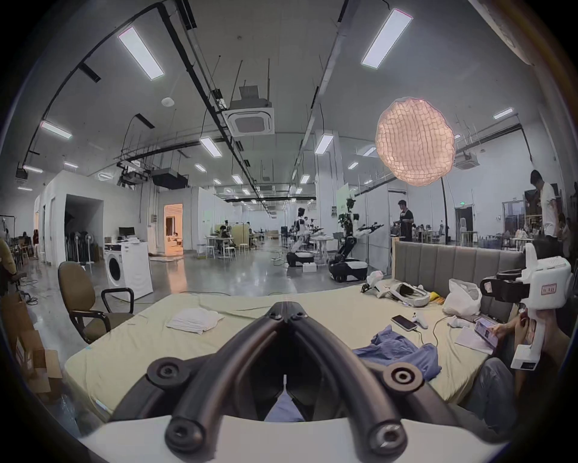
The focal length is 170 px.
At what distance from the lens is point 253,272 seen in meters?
3.961

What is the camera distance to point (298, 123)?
567.1cm

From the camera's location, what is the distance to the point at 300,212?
14.842 ft

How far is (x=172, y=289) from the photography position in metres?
2.492

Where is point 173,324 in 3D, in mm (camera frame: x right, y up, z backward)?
(-607, -485, -674)

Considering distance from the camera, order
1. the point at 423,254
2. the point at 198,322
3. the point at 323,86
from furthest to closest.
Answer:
the point at 323,86 → the point at 423,254 → the point at 198,322

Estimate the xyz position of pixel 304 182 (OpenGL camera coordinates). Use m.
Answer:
(0.712, 2.333, -7.782)

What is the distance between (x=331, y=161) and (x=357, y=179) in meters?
2.502

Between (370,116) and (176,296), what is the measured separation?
278.55 inches

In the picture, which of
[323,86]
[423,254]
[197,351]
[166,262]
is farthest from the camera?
[166,262]

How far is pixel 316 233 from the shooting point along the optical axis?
4.499m

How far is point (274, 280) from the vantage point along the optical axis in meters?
3.284

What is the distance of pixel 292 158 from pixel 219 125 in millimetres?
5302

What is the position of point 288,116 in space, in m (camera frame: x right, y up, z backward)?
(-0.018, 4.190, -5.281)

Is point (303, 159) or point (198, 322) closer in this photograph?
point (198, 322)

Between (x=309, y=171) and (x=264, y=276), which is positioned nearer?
(x=264, y=276)

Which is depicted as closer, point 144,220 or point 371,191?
point 371,191

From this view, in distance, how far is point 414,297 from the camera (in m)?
0.819

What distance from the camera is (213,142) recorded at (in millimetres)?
3914

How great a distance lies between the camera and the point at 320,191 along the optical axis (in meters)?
6.468

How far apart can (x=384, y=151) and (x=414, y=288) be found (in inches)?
51.88

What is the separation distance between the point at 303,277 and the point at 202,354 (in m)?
3.029

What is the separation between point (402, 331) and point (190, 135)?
24.883 feet
